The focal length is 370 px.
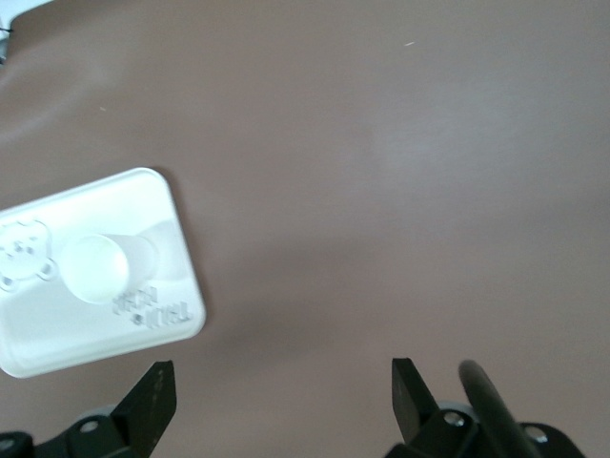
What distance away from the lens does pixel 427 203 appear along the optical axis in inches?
16.56

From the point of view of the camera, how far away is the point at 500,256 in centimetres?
41.5

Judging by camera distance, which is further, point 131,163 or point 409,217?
point 131,163

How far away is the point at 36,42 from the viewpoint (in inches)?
18.25

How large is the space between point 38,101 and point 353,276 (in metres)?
0.458

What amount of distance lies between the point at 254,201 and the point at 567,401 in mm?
429

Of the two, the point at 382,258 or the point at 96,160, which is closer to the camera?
the point at 382,258

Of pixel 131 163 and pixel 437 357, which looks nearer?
pixel 437 357

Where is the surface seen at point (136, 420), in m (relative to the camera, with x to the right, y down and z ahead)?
(-0.054, 0.060, 0.116)

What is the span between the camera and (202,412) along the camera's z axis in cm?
47.9

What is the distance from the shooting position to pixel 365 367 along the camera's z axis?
446 mm

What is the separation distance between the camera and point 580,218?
40.1cm

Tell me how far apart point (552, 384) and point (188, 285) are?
0.447m

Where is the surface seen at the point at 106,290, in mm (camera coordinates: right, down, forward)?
(-229, 68, 417)

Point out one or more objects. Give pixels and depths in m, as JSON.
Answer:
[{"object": "tray", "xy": [56, 349], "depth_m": 0.495}]

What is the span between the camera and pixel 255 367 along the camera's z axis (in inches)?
18.27

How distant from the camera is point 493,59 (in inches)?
15.69

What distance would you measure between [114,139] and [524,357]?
1.834ft
